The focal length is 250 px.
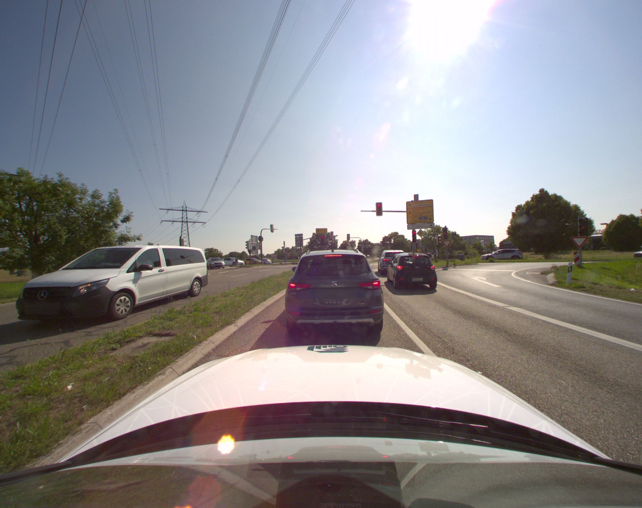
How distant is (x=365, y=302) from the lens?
166 inches

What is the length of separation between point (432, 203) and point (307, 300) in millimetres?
23049

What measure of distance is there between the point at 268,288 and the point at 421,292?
5727 mm

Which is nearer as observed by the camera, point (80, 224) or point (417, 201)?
point (80, 224)

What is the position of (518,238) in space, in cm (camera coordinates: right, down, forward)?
(3152, -237, 3911)

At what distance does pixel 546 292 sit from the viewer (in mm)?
8669

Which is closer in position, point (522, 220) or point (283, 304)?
point (283, 304)

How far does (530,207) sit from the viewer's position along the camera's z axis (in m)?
37.5

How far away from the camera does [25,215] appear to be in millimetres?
11825

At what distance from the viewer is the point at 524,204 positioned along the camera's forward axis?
128ft

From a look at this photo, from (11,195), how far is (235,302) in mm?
11907

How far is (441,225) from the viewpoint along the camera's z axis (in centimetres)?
6477

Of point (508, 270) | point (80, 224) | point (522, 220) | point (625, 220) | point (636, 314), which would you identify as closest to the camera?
point (636, 314)

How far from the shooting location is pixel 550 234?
115 ft

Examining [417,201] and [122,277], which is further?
[417,201]

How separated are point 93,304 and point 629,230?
349ft

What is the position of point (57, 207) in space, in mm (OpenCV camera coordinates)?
(-12143, -2121, 11496)

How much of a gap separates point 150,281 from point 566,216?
47.8m

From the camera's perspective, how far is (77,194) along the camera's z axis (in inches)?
467

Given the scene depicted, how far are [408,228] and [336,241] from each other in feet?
152

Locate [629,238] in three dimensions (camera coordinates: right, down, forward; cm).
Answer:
(8408, -400, 6628)

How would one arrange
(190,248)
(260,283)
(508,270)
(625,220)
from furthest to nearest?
(625,220), (508,270), (260,283), (190,248)

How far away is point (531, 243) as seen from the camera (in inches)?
1452
